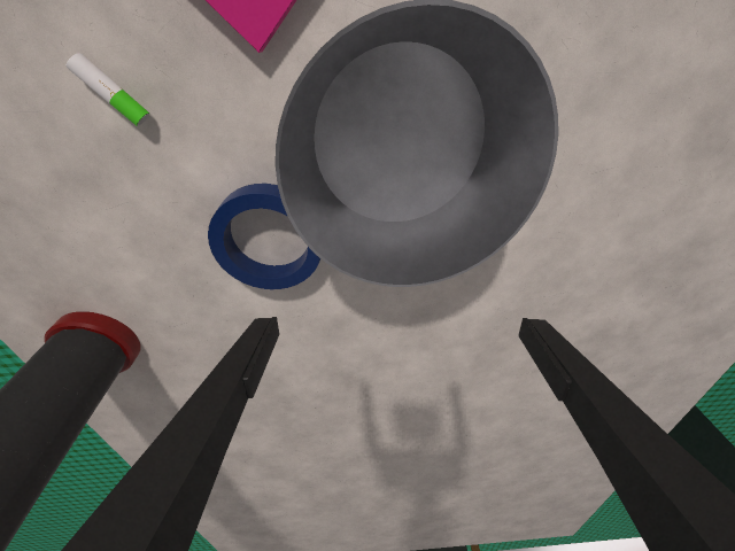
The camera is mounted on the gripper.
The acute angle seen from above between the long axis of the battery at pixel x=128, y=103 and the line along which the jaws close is 51 deg.
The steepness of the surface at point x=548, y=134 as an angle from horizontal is 82 deg.
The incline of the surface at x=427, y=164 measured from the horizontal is 0 deg.
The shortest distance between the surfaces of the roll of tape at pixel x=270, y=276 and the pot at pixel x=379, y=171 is 0.018 metres.
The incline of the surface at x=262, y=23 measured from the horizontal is 0 deg.
